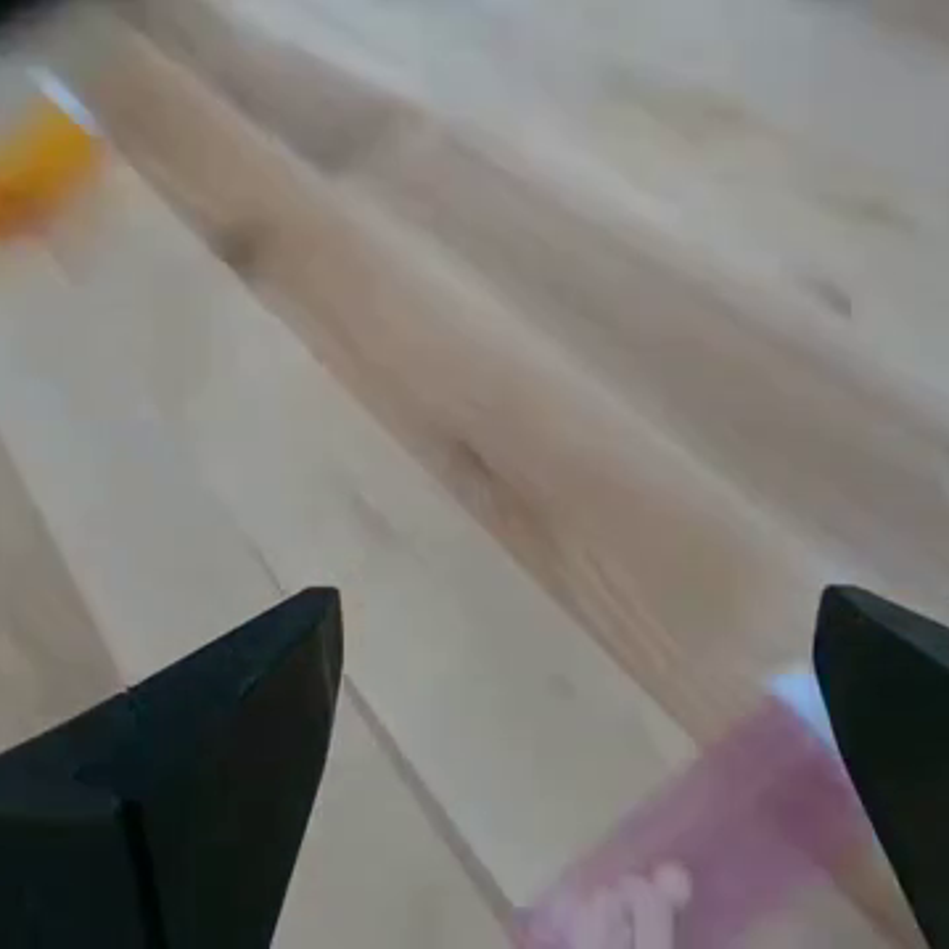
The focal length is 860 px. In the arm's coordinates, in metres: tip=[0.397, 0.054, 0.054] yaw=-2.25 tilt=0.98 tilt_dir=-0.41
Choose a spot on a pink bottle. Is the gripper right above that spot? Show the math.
Pink bottle: pixel (707, 841)
Where the gripper would land: (680, 743)
Gap right in the picture ≈ 0.002 m
Gap up in the picture ≈ -0.017 m
Picture right, in the arm's axes = (cos(yaw), sin(yaw)) = (cos(-2.25), sin(-2.25)) = (-0.628, -0.778)
Picture up, in the arm's axes = (-sin(yaw), cos(yaw)) = (0.778, -0.628)
Move = gap right × picture right + gap up × picture up = 0.002 × (-0.628, -0.778) + (-0.017) × (0.778, -0.628) = (-0.014, 0.009) m
New position = tip + move = (0.397, 0.054) + (-0.014, 0.009) = (0.383, 0.063) m
Distance to move = √((-0.014)² + 0.009²) = 0.017 m
Lined up (within 0.02 m)? 0.017 < 0.02, so yes
